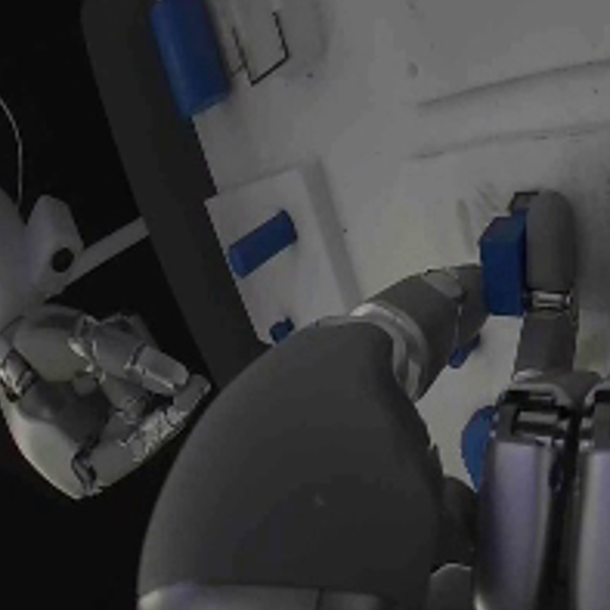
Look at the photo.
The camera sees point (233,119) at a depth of 28.1 cm.
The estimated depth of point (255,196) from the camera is 27.0 cm.
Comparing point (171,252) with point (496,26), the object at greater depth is point (171,252).
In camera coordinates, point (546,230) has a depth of 10.4 cm.
